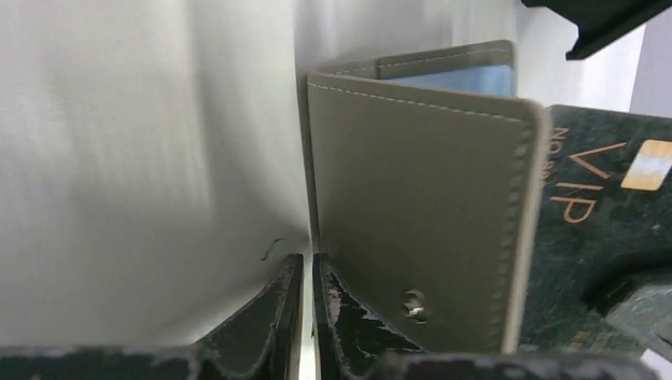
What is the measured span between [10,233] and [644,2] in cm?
25.0

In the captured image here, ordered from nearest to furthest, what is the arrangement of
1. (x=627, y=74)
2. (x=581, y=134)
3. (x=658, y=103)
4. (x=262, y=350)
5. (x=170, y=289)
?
(x=262, y=350)
(x=581, y=134)
(x=170, y=289)
(x=627, y=74)
(x=658, y=103)

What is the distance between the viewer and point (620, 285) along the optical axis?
0.359 ft

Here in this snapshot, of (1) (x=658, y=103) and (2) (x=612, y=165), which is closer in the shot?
(2) (x=612, y=165)

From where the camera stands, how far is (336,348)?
0.073 meters

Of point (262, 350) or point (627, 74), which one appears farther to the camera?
point (627, 74)

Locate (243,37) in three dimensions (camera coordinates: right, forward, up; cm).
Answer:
(-2.3, 11.7, 3.9)

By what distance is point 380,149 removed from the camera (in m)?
0.111

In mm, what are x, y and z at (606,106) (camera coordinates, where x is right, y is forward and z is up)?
(233, 413, 72)

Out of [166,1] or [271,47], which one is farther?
[271,47]

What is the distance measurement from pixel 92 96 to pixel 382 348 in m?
0.074

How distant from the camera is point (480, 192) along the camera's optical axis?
8.8cm

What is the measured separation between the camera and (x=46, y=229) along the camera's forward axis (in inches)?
3.57

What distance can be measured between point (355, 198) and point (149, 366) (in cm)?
9.7

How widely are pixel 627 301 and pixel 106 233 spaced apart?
11.9cm

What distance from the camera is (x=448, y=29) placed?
0.191 meters

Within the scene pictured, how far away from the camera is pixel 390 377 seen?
3.2 cm

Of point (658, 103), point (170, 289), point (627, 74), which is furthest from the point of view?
point (658, 103)

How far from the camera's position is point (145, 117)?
0.333 feet

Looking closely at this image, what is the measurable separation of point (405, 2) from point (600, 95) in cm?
29.2

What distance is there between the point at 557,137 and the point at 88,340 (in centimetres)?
11.1

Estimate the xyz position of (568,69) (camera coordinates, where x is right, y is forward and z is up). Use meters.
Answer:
(0.152, 0.314, 0.079)

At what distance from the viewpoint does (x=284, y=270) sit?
120 mm
